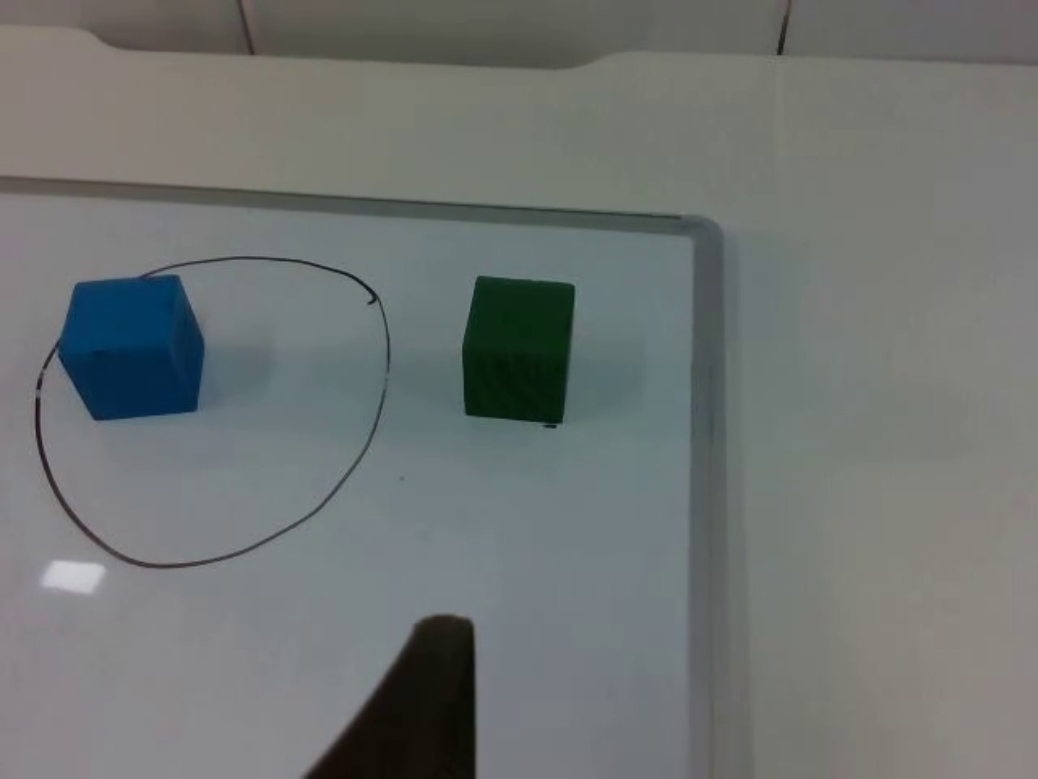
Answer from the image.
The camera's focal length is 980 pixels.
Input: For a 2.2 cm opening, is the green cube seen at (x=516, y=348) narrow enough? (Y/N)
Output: N.
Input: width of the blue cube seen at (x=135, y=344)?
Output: ~7.2 cm.
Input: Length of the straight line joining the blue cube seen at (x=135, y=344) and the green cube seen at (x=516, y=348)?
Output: ~17.4 cm.
